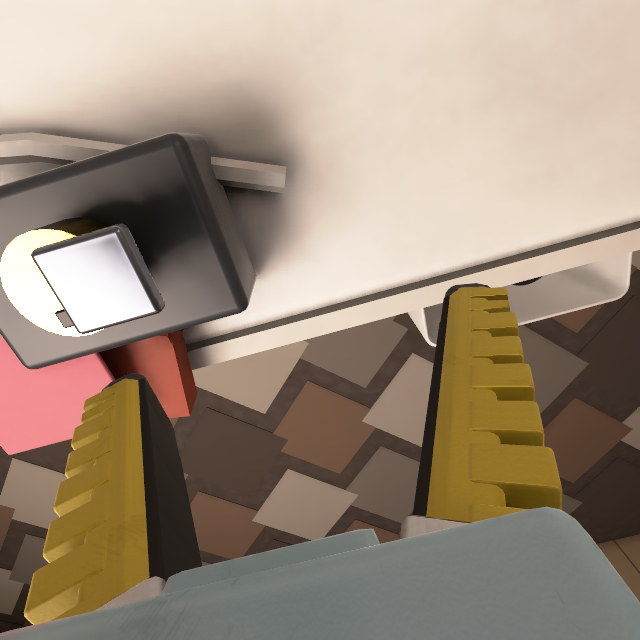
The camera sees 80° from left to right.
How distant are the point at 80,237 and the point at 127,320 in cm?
3.4

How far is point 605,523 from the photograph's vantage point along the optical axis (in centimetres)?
159.1

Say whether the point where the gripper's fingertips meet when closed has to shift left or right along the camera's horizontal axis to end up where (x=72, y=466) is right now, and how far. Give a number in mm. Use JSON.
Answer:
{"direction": "left", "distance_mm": 54}

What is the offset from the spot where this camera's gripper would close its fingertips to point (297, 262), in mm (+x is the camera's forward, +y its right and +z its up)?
(104, -7, 53)

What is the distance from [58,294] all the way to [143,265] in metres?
0.034

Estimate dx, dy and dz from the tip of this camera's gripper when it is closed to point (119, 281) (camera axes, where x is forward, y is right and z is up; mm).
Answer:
(4, -68, 30)

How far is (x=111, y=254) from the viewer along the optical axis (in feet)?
0.456

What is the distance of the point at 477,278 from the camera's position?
0.255 m

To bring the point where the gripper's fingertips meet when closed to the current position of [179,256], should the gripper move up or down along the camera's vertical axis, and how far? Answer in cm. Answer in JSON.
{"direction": "up", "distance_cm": 4.7}

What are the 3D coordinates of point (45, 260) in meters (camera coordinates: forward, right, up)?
(0.139, -0.100, 0.022)

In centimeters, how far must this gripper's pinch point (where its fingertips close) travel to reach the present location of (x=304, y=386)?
109.3

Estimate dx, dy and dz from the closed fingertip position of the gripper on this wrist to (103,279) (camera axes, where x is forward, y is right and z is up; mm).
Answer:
(3, -74, 31)

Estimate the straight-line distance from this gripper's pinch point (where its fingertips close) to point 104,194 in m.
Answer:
0.119

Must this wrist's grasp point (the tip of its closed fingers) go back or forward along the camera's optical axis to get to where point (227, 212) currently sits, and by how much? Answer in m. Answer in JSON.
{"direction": "forward", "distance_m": 0.070}

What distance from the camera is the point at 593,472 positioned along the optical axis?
1.465m

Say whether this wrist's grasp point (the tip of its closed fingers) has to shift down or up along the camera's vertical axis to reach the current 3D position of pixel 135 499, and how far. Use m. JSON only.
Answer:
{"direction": "down", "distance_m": 0.022}

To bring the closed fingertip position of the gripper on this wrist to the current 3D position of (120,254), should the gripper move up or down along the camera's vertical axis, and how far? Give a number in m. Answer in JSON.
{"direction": "up", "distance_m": 0.040}

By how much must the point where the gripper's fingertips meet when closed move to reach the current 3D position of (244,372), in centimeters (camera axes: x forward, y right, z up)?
(104.0, -22.6, -14.6)

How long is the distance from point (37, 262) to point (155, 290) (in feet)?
0.134

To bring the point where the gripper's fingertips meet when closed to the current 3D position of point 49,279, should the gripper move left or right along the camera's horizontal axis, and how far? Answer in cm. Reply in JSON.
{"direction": "left", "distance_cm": 9.3}
